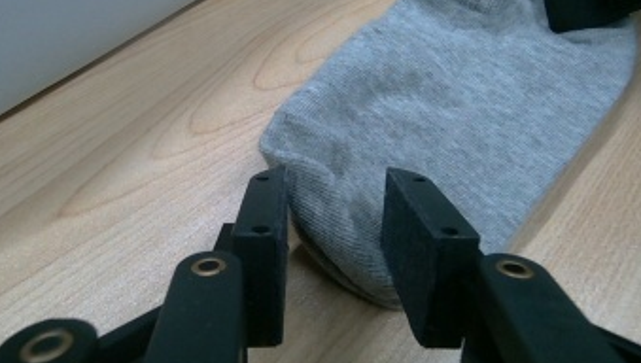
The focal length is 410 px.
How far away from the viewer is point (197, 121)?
0.136m

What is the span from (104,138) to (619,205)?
0.165 m

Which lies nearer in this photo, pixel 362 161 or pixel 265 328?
pixel 265 328

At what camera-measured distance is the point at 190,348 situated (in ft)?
0.159

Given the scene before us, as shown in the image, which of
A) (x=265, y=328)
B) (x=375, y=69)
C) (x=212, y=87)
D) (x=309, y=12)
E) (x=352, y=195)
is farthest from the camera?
(x=309, y=12)

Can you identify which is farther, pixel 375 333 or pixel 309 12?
pixel 309 12

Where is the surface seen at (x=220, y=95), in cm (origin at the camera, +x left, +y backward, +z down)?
(3.6, -14.4, -3.1)

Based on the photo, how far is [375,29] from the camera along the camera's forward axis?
14.1cm

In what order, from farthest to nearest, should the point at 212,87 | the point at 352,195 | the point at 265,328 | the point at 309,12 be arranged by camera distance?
the point at 309,12 → the point at 212,87 → the point at 352,195 → the point at 265,328

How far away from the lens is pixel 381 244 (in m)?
0.096

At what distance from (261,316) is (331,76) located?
7.3cm

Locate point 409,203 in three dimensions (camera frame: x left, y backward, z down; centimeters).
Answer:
(-1.7, -8.0, 0.4)

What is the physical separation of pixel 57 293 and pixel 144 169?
0.042m

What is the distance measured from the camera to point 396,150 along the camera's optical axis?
11.5 cm

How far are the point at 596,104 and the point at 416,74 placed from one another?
67 millimetres

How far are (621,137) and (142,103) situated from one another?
169mm

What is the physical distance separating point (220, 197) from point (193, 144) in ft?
0.073

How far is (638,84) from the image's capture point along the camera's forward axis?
0.551ft

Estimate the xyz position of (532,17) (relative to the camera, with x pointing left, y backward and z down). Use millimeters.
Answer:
(-85, -168, -66)

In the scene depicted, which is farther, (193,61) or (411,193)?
(193,61)

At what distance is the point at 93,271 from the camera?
0.105 metres

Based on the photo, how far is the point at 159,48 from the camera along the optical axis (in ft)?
0.507

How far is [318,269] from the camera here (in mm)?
105
